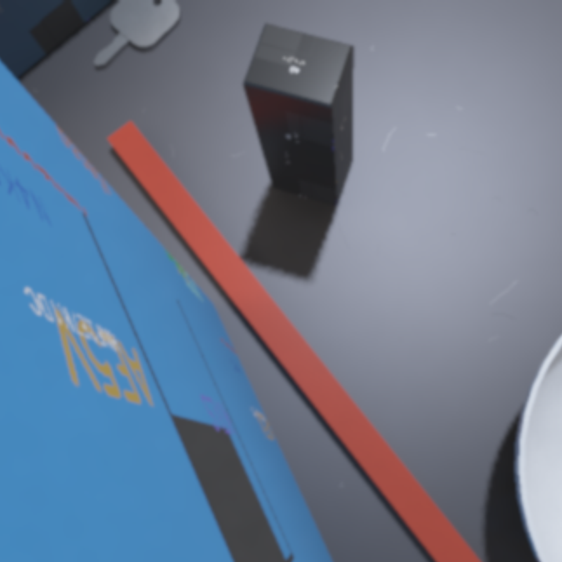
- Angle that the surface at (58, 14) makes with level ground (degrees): 90
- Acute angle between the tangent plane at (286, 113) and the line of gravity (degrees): 0
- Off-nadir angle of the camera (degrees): 16
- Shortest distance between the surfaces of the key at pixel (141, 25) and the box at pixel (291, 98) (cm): 8
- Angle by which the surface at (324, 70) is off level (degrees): 0
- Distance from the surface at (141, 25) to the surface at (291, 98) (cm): 14
